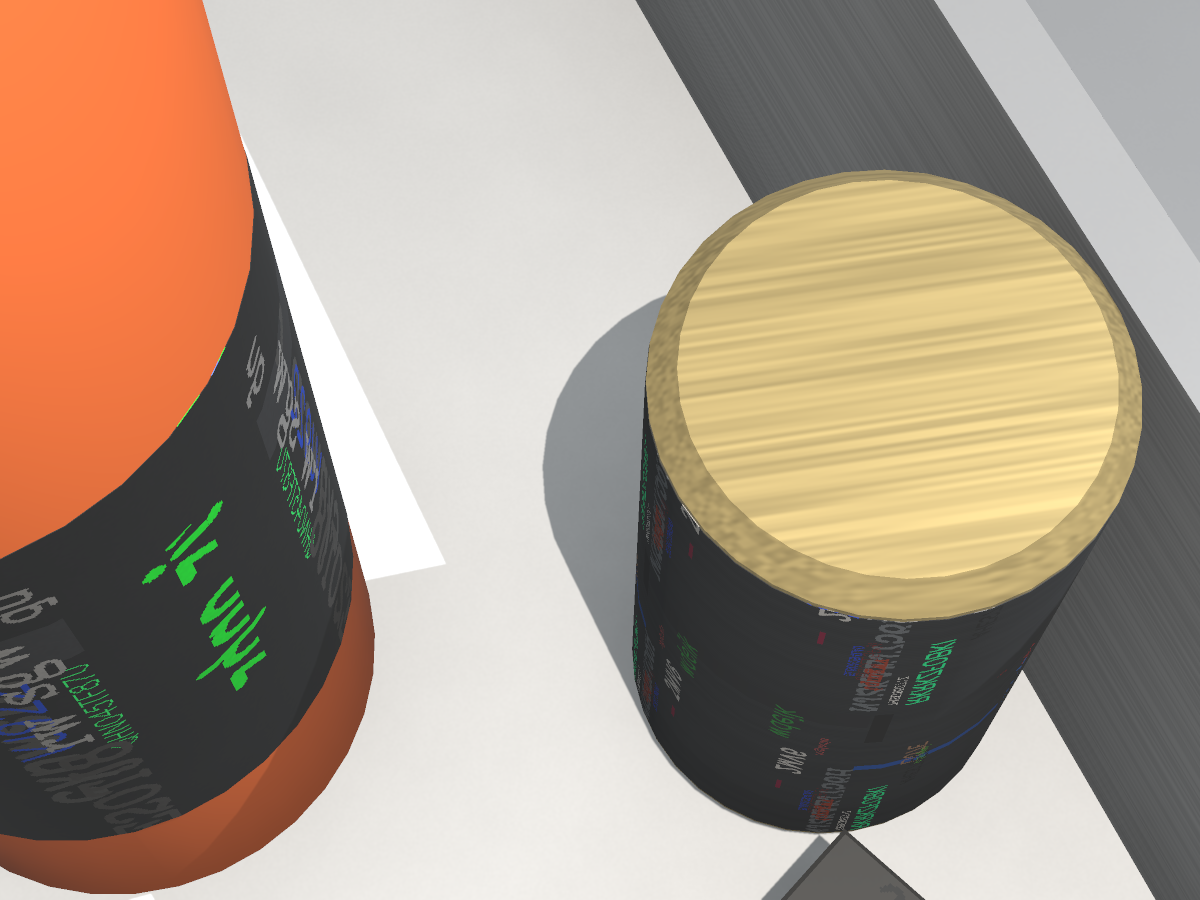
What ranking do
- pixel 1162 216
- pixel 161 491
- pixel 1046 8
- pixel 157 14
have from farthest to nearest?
pixel 1046 8 → pixel 1162 216 → pixel 161 491 → pixel 157 14

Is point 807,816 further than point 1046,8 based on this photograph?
No

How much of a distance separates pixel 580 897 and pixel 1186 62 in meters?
0.210

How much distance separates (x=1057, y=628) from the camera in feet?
1.221

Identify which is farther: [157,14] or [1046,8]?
[1046,8]

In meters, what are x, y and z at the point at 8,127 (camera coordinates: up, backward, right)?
(0.027, -0.184, -0.050)

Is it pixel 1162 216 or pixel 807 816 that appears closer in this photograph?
pixel 1162 216

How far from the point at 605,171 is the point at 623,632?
3.85 inches

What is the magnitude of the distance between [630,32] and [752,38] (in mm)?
63

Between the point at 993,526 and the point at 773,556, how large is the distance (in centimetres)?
2.8

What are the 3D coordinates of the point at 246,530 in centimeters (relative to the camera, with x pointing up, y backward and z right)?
(-1.1, -28.6, -4.6)

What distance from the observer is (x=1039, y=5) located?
1.486 ft

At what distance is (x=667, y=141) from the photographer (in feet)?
1.454

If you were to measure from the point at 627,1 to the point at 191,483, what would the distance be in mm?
226

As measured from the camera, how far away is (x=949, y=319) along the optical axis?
11.43 inches

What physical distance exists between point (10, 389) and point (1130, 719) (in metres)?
0.209

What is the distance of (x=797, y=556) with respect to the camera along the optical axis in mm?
277

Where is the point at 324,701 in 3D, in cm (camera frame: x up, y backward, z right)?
(-4.2, -36.1, -4.5)

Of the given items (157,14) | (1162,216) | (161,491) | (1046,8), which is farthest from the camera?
(1046,8)

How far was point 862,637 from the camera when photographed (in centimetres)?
28.5

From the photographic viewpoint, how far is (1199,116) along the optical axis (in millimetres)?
442

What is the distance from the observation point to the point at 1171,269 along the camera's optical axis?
29.6 centimetres

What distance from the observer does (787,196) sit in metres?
0.299
